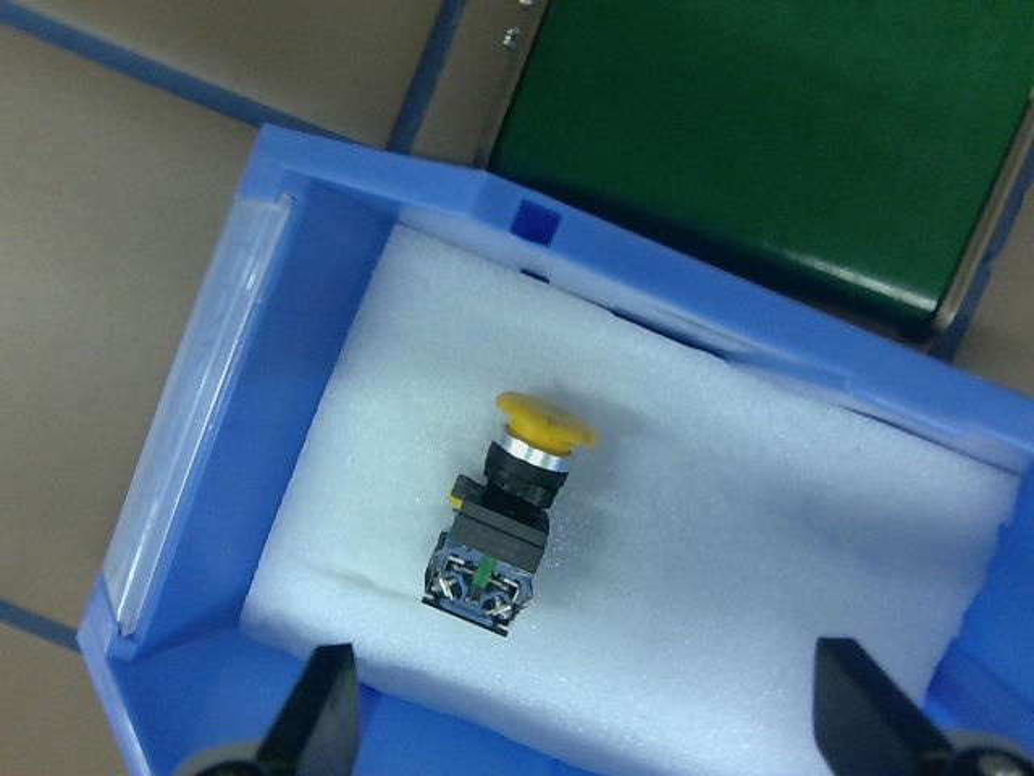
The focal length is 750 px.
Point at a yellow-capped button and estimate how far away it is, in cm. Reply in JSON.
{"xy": [540, 424], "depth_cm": 26.1}
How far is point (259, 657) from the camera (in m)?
0.282
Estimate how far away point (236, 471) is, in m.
0.248
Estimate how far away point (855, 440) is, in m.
0.279
